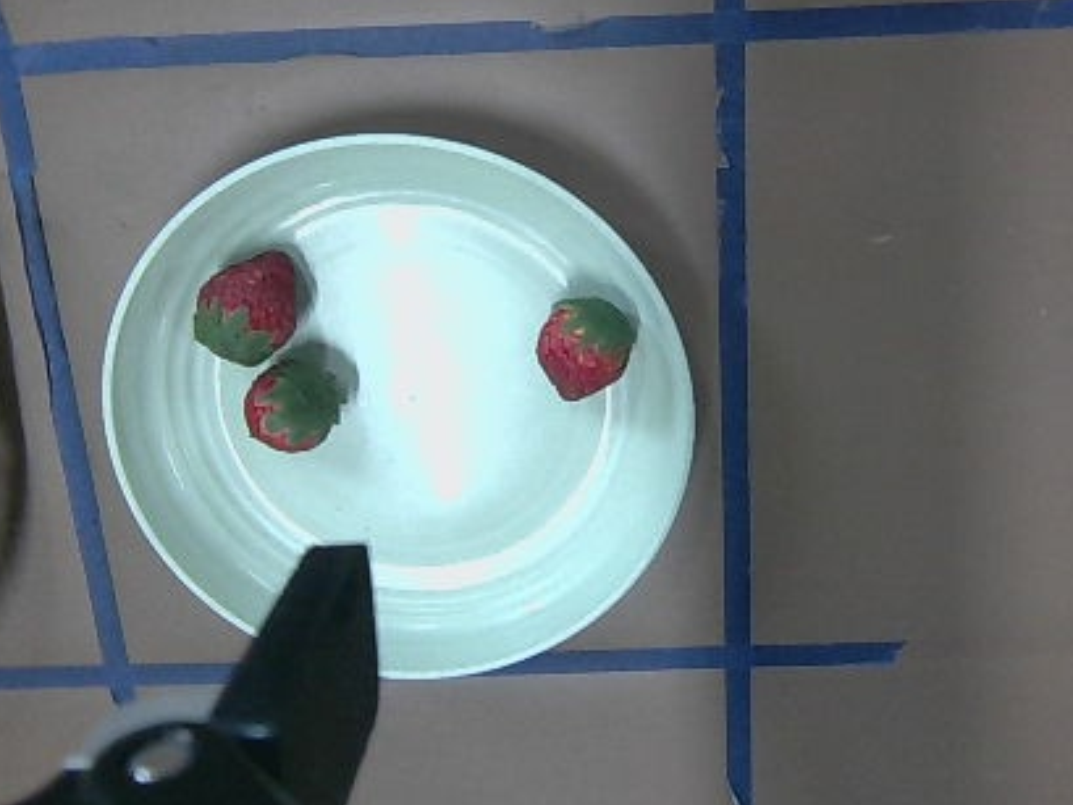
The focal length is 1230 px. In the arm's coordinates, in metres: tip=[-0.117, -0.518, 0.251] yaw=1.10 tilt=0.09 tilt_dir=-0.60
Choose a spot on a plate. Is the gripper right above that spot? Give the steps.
Plate: pixel (510, 510)
Spot straight below the gripper: (710, 167)
Gap right in the image ≈ -0.072 m
Gap up in the image ≈ -0.122 m
Image right, in the arm's axes = (cos(yaw), sin(yaw)) = (cos(1.10), sin(1.10)) = (0.454, 0.891)
Image up, in the arm's axes = (-sin(yaw), cos(yaw)) = (-0.891, 0.454)
Move = gap right × image right + gap up × image up = -0.072 × (0.454, 0.891) + (-0.122) × (-0.891, 0.454) = (0.076, -0.120) m
Target = tip + move = (-0.117, -0.518) + (0.076, -0.120) = (-0.041, -0.638) m
Distance to move = √(0.076² + (-0.120)²) = 0.142 m
Lined up (within 0.02 m)? 0.142 ≥ 0.02, so no
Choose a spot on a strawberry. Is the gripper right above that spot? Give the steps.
Strawberry: pixel (586, 339)
Spot straight below the gripper: (710, 167)
Gap right in the image ≈ -0.041 m
Gap up in the image ≈ -0.050 m
Image right, in the arm's axes = (cos(yaw), sin(yaw)) = (cos(1.10), sin(1.10)) = (0.454, 0.891)
Image up, in the arm's axes = (-sin(yaw), cos(yaw)) = (-0.891, 0.454)
Move = gap right × image right + gap up × image up = -0.041 × (0.454, 0.891) + (-0.050) × (-0.891, 0.454) = (0.026, -0.059) m
Target = tip + move = (-0.117, -0.518) + (0.026, -0.059) = (-0.091, -0.577) m
Distance to move = √(0.026² + (-0.059)²) = 0.064 m
Lined up (within 0.02 m)? 0.064 ≥ 0.02, so no
